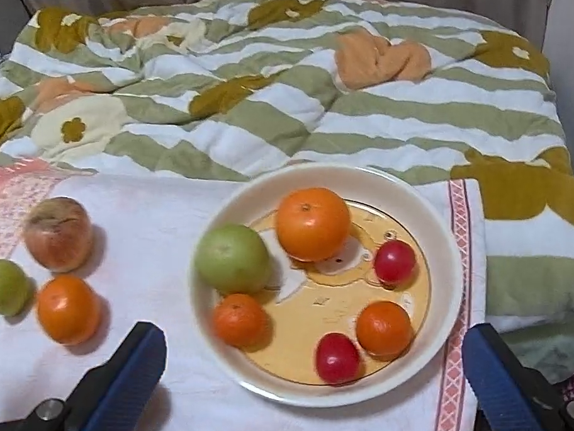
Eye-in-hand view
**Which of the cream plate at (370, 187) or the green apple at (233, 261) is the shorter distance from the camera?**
The green apple.

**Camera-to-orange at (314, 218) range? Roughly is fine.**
28 centimeters.

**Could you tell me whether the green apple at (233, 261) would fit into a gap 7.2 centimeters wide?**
Yes.

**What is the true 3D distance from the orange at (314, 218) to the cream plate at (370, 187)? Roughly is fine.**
7 centimeters.

